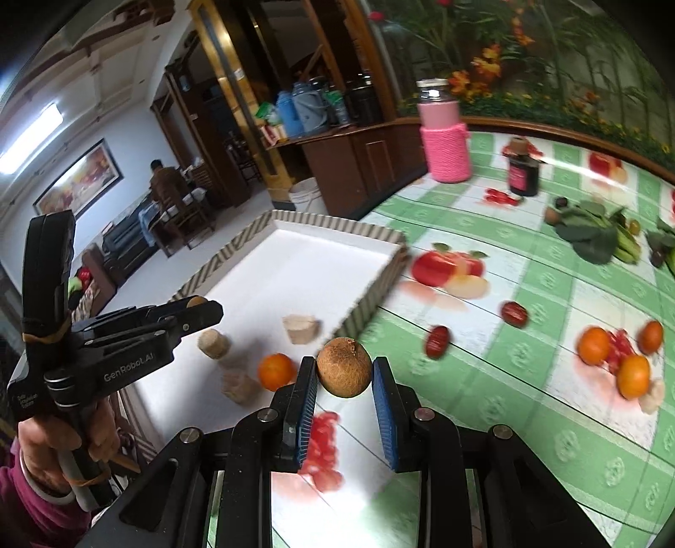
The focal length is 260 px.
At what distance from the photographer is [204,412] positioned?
21.0 cm

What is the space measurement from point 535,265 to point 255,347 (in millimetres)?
307

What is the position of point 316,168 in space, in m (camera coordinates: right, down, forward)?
(-0.149, -0.856, 1.532)

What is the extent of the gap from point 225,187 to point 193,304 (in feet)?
12.12

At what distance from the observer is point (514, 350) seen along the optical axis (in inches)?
6.78

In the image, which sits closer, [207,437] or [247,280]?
[207,437]

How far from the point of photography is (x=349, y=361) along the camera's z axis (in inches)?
4.29

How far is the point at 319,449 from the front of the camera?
0.552ft

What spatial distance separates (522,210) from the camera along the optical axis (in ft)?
0.95

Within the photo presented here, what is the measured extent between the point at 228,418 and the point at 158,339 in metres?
0.12

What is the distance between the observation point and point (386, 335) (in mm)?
225

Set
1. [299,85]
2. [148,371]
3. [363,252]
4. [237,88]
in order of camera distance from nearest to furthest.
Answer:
[148,371]
[363,252]
[299,85]
[237,88]

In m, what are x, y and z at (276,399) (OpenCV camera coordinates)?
(-0.023, 0.037, 0.090)

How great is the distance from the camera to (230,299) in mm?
309

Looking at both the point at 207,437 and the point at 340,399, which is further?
the point at 340,399

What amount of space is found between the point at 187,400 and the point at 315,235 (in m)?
0.26

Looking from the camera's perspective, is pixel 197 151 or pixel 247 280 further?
pixel 197 151

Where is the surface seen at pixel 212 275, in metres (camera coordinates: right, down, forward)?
(-0.175, -0.034, 0.327)

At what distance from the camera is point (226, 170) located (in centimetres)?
312.9

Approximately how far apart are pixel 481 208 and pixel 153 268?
3.84 m

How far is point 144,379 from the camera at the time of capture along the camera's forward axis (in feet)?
0.86

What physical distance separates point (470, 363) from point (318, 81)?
1826mm

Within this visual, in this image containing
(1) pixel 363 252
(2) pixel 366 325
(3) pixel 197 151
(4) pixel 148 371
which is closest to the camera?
(4) pixel 148 371
